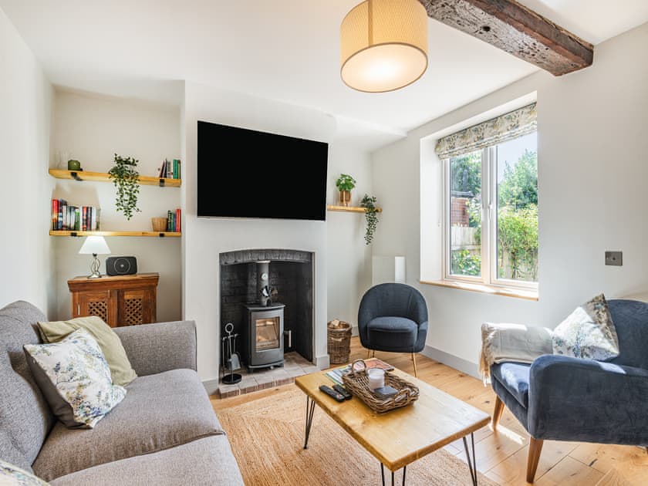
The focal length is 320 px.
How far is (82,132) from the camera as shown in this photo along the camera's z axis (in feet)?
9.60

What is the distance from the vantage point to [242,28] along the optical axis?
1965 mm

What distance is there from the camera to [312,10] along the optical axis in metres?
1.80

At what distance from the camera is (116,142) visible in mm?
3051

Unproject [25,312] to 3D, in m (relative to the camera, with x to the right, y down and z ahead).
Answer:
(-1.45, 0.34, 1.56)

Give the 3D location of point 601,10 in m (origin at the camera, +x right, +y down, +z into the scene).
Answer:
(1.57, -1.32, 1.81)

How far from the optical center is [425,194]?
3588 mm

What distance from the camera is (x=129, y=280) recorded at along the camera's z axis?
2752mm

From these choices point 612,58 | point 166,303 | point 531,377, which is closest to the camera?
point 531,377

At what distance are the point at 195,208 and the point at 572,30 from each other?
114 inches

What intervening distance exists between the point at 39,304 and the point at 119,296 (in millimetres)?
514

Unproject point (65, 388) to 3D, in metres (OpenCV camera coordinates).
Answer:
(-1.05, 0.59, 1.30)

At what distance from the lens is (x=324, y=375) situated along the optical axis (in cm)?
198

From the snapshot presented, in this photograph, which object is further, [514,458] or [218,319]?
[218,319]

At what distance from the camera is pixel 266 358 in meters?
3.02

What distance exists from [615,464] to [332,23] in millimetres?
2998

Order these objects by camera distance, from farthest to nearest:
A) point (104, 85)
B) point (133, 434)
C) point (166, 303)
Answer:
point (166, 303) → point (104, 85) → point (133, 434)

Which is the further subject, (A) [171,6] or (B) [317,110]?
(B) [317,110]

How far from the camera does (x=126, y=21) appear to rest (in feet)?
6.26

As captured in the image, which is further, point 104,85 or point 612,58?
point 104,85

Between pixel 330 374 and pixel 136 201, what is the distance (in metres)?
2.44

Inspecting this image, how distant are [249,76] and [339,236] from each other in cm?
215

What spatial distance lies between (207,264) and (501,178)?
280cm
